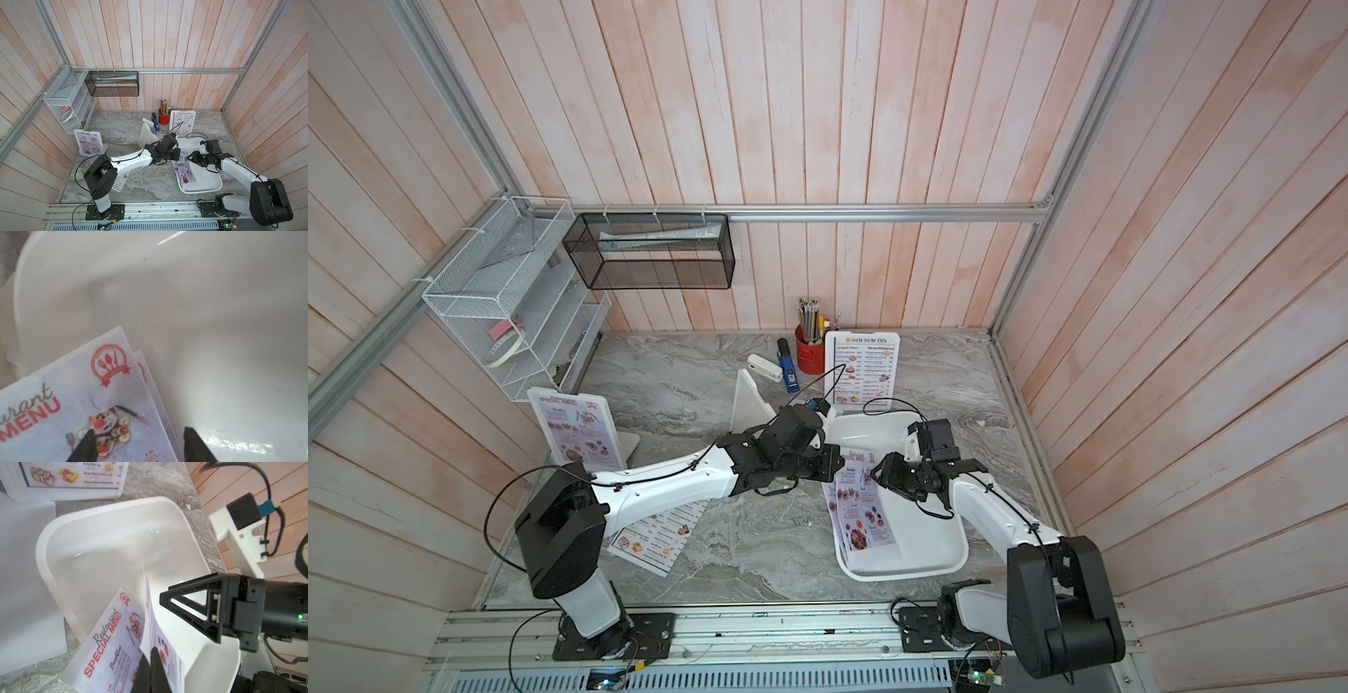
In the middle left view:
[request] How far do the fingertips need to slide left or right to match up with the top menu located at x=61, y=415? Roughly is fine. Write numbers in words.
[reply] Left by two inches.
